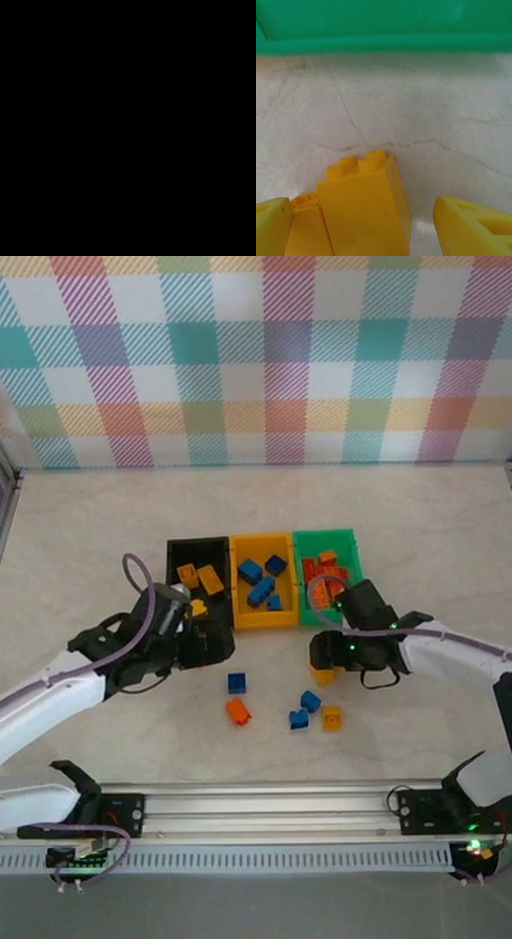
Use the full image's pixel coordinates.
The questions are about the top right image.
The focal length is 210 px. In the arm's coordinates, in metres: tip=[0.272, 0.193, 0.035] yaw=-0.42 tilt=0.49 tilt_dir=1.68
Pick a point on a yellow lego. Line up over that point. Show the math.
Yellow lego: at (364, 208)
Where the gripper would land: (361, 207)
Offset right in the image ≈ 0.002 m
Offset up in the image ≈ 0.002 m
Image right, in the arm's axes = (cos(yaw), sin(yaw)) = (cos(-0.42), sin(-0.42)) = (0.913, -0.408)
Image up, in the arm's axes = (-sin(yaw), cos(yaw)) = (0.408, 0.913)
Move = offset right × image right + offset up × image up = 0.002 × (0.913, -0.408) + 0.002 × (0.408, 0.913) = (0.003, 0.001) m
Target = tip + move = (0.272, 0.193) + (0.003, 0.001) = (0.275, 0.194) m
Distance to move = √(0.003² + 0.001²) = 0.003 m
Already lined up (within 0.02 m)? 0.003 < 0.02, so yes
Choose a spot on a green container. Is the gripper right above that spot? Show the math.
Green container: at (377, 43)
Where the gripper would land: (361, 207)
Offset right in the image ≈ 0.010 m
Offset up in the image ≈ 0.067 m
Image right, in the arm's axes = (cos(yaw), sin(yaw)) = (cos(-0.42), sin(-0.42)) = (0.913, -0.408)
Image up, in the arm's axes = (-sin(yaw), cos(yaw)) = (0.408, 0.913)
Move = offset right × image right + offset up × image up = 0.010 × (0.913, -0.408) + 0.067 × (0.408, 0.913) = (0.036, 0.057) m
Target = tip + move = (0.272, 0.193) + (0.036, 0.057) = (0.308, 0.250) m
Distance to move = √(0.036² + 0.057²) = 0.067 m
Lined up (within 0.02 m)? 0.067 ≥ 0.02, so no
